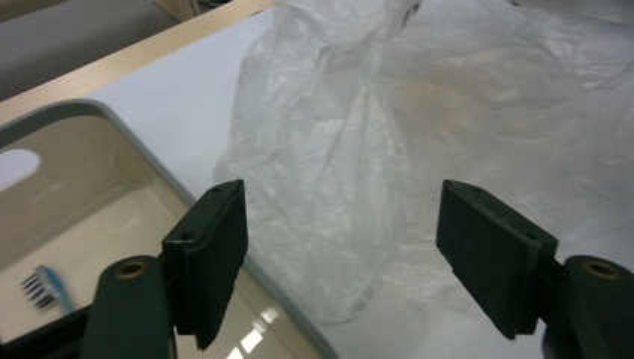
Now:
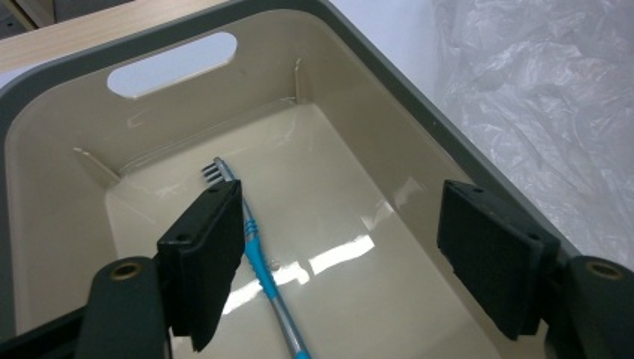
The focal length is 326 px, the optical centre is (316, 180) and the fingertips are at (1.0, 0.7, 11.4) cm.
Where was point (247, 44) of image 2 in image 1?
[49, 153]
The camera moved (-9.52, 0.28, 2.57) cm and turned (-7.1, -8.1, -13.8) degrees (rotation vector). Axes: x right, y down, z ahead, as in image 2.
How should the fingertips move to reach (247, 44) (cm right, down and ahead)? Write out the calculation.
Same point in image 1: (49, 153)
Lens distortion: small
Corrected for the turn = (49, 153) rotated by (7.1, 8.1, 13.8) degrees = (129, 63)
Disparity in x = 129 - 247 = -118 px
Pixels from centre = 129 - 316 = -187 px
Depth = (focal length * move right - pixels from centre * move ahead) / disparity = (326 * (-9.52) - (-187) * 2.57) / (-118) = (-3103.52 - (-480.59)) / (-118) = -2622.93 / (-118) = 22.2 cm
Right of the camera = (x - centre x) * depth / focal length = (247 - 316) * 22.2 / 326 = -4.7 cm
Down from the camera = (y - centre y) * depth / focal length = (44 - 180) * 22.2 / 326 = -9.3 cm
From the fingertips = (right, down, depth) - fingertips = (-4.7, -9.3, 22.2) - (1.0, 0.7, 11.4) = (-5.7, -10.0, 10.8) cm
Between the fingers? no
